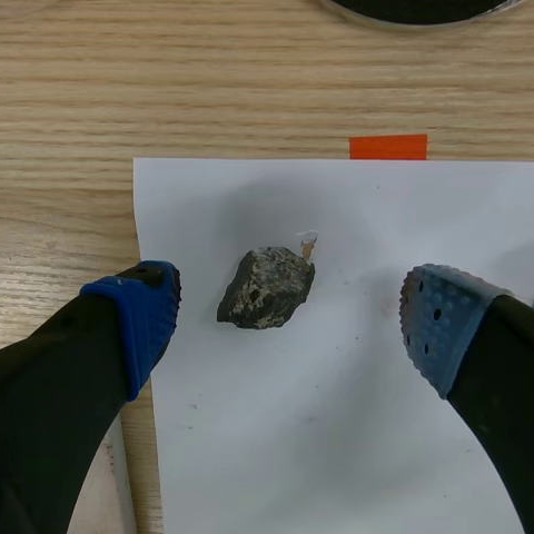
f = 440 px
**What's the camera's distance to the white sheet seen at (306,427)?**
Around 0.153m.

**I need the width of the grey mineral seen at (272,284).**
Around 0.018m.

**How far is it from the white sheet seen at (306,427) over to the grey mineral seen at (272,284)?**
Around 0.066m.

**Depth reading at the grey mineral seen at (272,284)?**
Around 0.114m.

